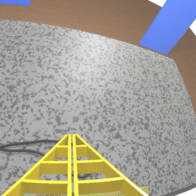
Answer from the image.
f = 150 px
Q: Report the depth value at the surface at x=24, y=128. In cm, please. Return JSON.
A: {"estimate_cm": 19.9}
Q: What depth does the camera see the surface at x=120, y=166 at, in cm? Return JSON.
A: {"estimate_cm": 22.7}
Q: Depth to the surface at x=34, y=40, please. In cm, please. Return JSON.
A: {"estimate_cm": 29.0}
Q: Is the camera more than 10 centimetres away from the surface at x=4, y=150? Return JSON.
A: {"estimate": true}
